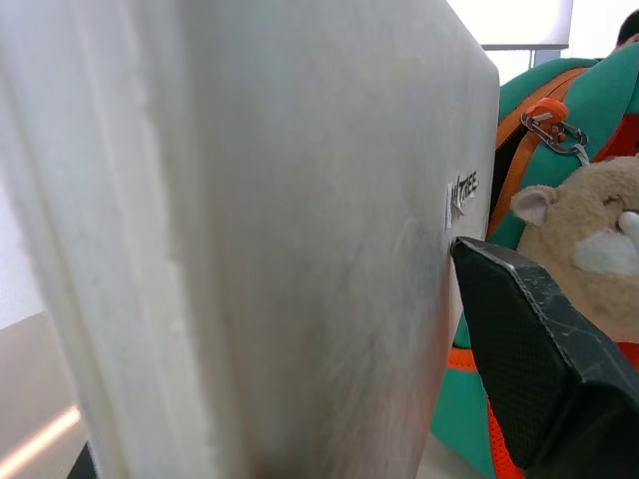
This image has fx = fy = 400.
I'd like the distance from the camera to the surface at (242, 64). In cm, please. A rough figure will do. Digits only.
5

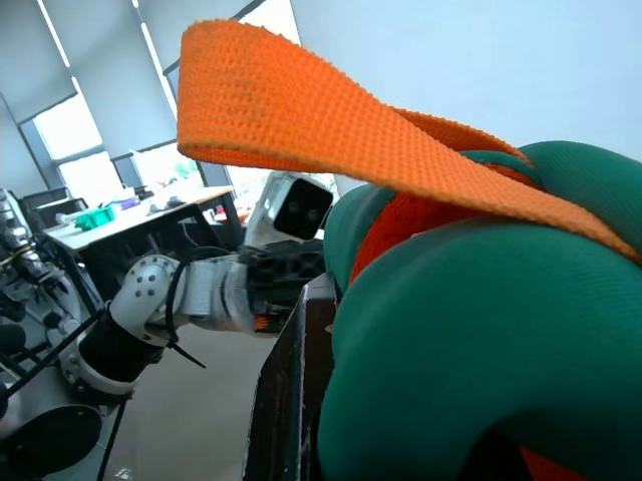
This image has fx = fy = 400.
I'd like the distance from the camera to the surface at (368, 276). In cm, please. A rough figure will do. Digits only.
6

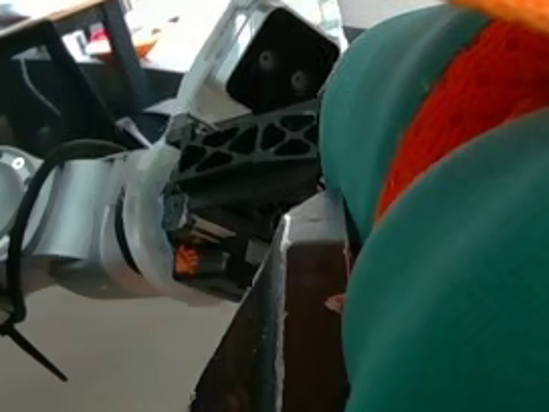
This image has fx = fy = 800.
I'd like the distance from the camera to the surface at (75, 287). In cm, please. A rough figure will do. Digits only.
34

